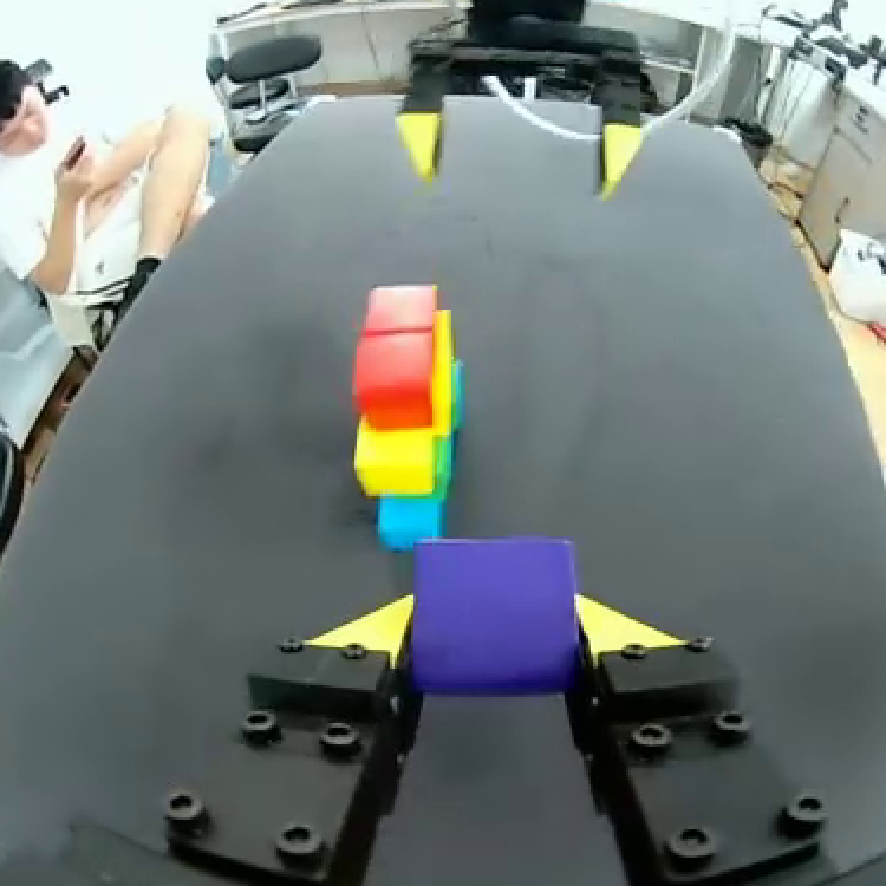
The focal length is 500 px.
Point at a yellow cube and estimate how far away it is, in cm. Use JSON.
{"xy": [393, 461], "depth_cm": 20.7}
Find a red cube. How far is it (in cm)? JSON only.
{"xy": [393, 362], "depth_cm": 20.0}
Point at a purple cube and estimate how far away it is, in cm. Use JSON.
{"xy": [494, 603], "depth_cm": 9.1}
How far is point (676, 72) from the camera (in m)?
2.190
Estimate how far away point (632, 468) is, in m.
0.309
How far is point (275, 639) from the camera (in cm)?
24.1
